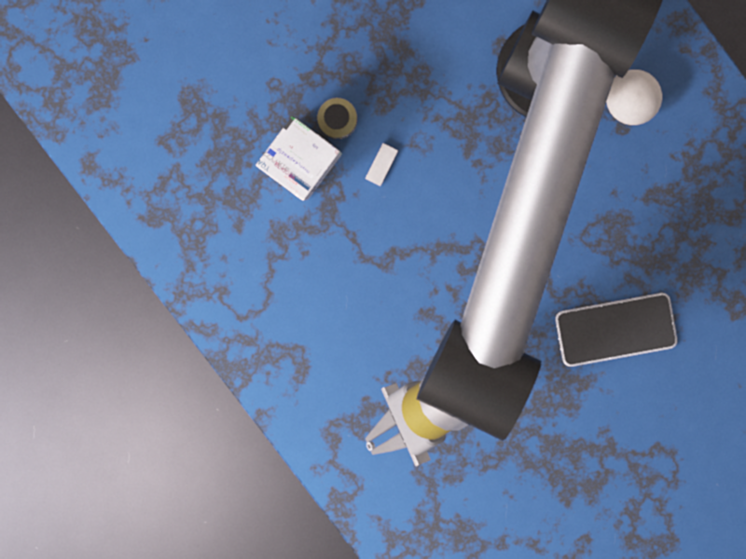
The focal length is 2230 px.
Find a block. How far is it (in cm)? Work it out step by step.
Location: (381, 164)
Opposite edges: (373, 181), (390, 147)
Span in the image = √((390 - 373)² + (181 - 147)²) = 38 px
True span ≈ 4.5 cm
Distance from the camera = focal length × true span / span in the image = 2230 × 4.5 / 38 = 264.1 cm
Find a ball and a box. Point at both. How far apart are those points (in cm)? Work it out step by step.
Ball: pixel (634, 98), depth ≈ 266.6 cm
Box: pixel (298, 158), depth ≈ 254.6 cm
Offset in the image plane ≈ 40.4 cm
Depth offset = 266.6 - 254.6 = 12.0 cm
Distance = √(offset in the image plane² + depth offset²) = √(40.4² + 12.0²) = 42.1 cm
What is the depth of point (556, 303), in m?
2.742
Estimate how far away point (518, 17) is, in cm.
272.8
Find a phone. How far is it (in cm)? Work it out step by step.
Location: (616, 329)
Opposite edges: (560, 339), (673, 319)
Span in the image = √((673 - 560)² + (339 - 319)²) = 115 px
True span ≈ 14.0 cm
Distance from the camera = focal length × true span / span in the image = 2230 × 14.0 / 115 = 271.5 cm
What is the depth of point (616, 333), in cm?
273.5
